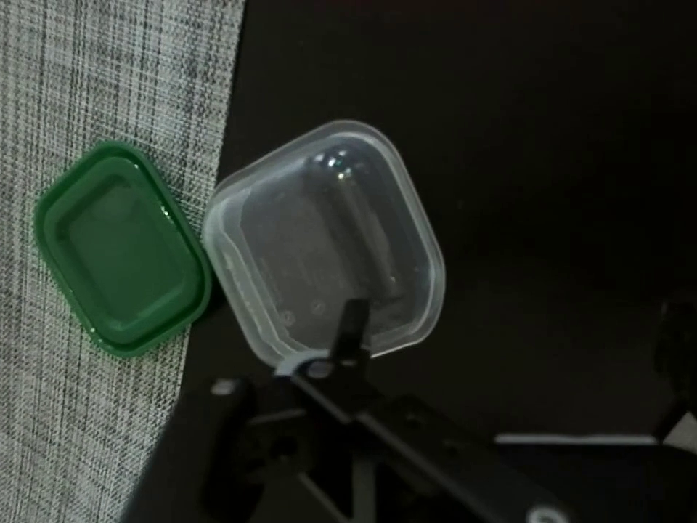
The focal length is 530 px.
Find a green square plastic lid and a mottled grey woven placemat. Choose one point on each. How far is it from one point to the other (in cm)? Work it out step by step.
Green square plastic lid: pixel (125, 258), depth ≈ 25.7 cm
Mottled grey woven placemat: pixel (89, 70), depth ≈ 24.4 cm
Offset in the image plane ≈ 8.7 cm
Depth offset = 25.7 - 24.4 = 1.3 cm
Total distance = √(offset in the image plane² + depth offset²) = √(8.7² + 1.3²) = 8.8 cm
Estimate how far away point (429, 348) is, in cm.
21.6
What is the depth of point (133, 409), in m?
0.285
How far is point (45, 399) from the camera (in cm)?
30.9
